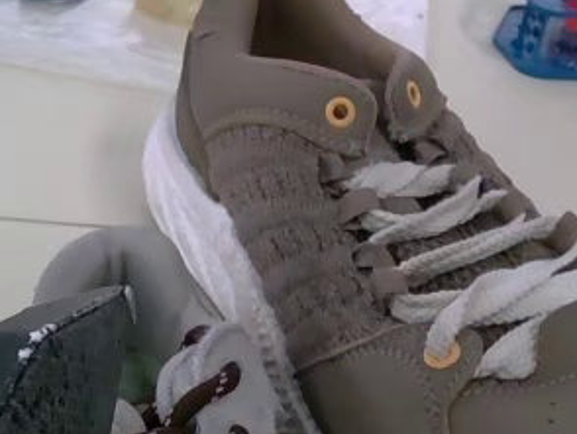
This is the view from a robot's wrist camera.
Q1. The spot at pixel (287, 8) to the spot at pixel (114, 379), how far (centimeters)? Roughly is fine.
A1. approximately 20cm

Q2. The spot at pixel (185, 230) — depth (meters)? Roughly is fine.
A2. approximately 0.24m

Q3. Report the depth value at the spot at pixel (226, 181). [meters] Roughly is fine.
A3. approximately 0.22m

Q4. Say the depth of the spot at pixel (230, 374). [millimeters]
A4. approximately 157mm

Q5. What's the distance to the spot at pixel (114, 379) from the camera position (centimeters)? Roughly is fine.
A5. approximately 9cm

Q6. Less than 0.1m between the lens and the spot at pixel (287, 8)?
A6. no

